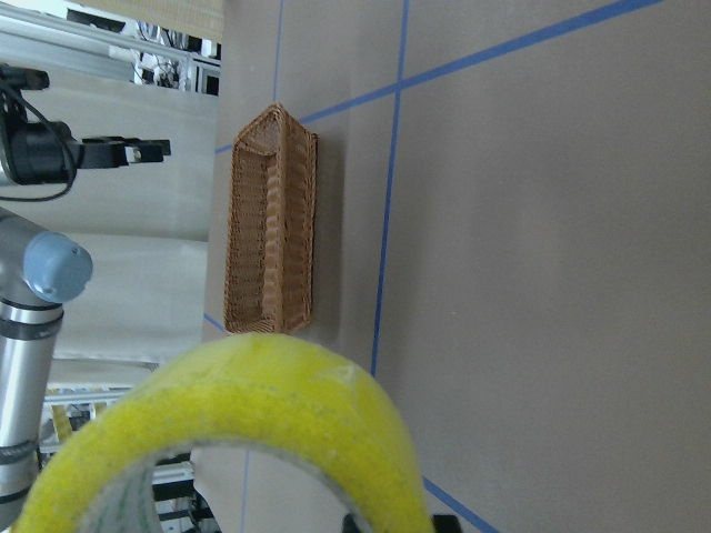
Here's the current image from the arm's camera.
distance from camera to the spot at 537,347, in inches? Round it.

Roughly 15 inches from the viewpoint.

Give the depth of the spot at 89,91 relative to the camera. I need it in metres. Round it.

1.60 metres or so.

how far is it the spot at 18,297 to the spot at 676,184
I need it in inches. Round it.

Approximately 25 inches.

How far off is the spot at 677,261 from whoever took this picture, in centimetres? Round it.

It's 30 centimetres away.

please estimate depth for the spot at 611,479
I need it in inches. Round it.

I'd estimate 13 inches.

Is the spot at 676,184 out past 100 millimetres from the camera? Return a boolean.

true

